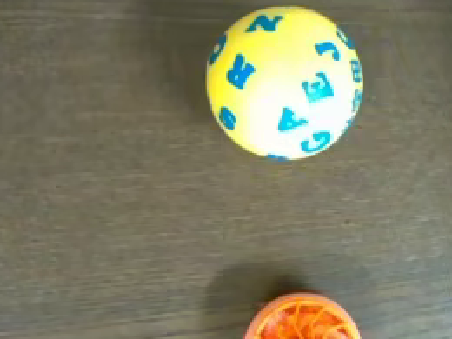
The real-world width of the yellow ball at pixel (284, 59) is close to 2.5in.
